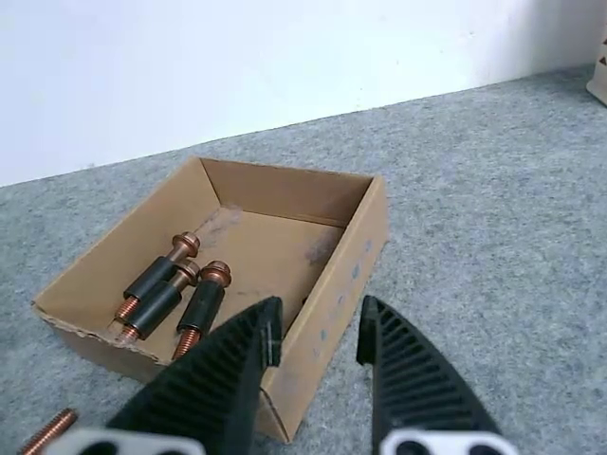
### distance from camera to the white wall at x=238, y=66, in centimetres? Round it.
about 44 cm

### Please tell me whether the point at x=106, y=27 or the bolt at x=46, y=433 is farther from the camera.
the point at x=106, y=27

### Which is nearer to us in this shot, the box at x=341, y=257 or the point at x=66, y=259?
the box at x=341, y=257

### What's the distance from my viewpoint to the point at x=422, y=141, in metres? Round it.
about 0.40 m

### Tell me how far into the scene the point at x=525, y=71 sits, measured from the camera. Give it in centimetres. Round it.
about 49 cm

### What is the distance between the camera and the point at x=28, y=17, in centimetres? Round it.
about 39 cm

